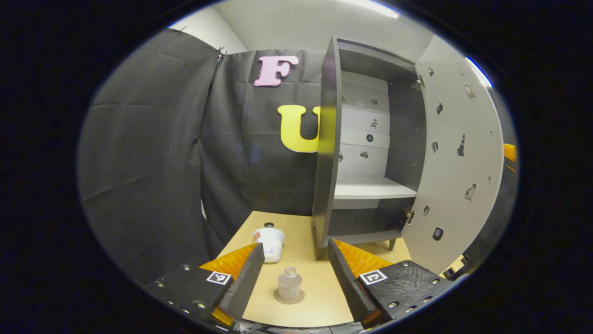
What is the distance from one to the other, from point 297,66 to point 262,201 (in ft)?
3.418

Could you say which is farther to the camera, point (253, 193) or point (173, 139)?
point (253, 193)

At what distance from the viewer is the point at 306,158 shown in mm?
841

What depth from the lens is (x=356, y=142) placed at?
659mm

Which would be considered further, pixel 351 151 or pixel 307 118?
pixel 307 118

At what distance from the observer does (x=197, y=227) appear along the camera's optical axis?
2.392 feet

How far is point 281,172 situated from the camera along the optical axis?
33.18 inches

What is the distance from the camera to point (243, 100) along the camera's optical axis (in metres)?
0.783

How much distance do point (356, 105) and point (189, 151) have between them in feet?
3.149

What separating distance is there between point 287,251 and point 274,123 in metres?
0.757

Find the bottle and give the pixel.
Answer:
(290,282)

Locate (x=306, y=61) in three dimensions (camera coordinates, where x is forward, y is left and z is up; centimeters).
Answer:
(75.2, -7.4, 84.6)

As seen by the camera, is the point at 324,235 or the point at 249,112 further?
the point at 249,112

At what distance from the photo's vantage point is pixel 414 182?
1.437 feet

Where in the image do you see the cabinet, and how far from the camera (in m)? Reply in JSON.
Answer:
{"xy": [366, 139], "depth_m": 0.654}

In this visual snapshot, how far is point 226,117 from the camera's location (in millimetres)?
784

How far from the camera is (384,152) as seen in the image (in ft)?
2.177

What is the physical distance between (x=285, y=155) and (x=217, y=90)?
27.10 inches

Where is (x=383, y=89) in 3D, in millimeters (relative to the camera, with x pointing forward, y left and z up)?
(589, -478, 494)
